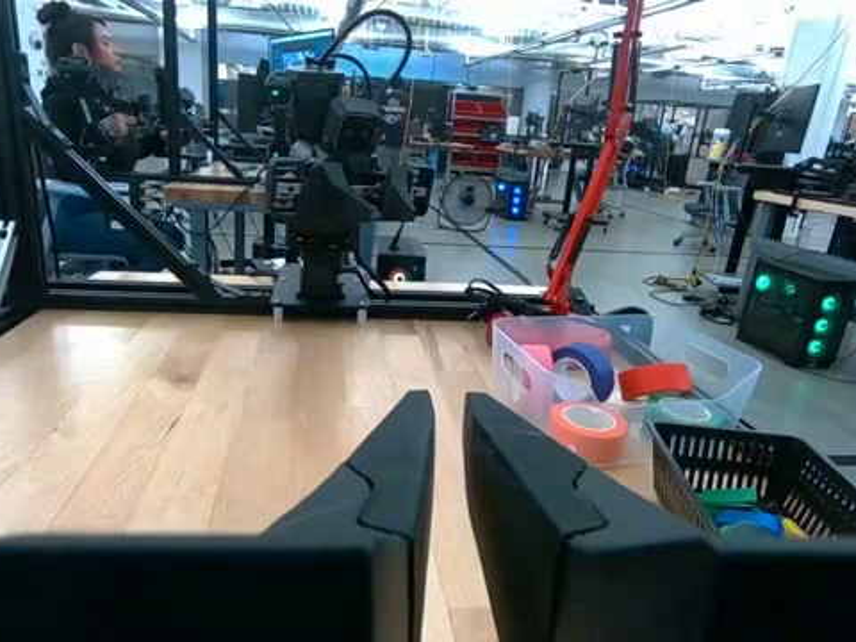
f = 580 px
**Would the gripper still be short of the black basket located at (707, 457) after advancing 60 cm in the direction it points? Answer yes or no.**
No

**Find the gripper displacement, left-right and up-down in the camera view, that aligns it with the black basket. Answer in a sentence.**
Translate 21.5 cm right and 18.8 cm down.

